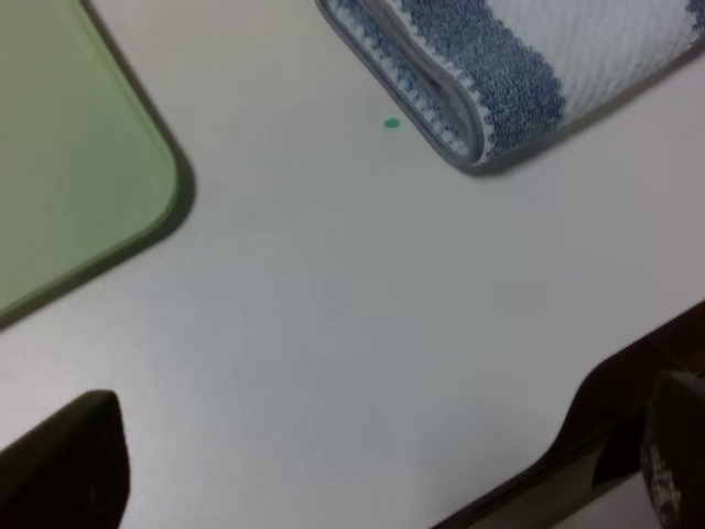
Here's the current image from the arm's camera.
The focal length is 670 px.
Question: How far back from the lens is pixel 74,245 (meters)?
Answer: 0.346 m.

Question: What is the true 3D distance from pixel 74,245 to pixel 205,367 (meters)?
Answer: 0.094 m.

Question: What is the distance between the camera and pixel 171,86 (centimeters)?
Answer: 37.1 cm.

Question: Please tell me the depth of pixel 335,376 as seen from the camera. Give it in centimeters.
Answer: 32.8 cm.

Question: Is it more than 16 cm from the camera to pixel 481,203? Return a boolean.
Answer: True

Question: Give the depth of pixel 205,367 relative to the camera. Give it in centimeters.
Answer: 33.0 cm.

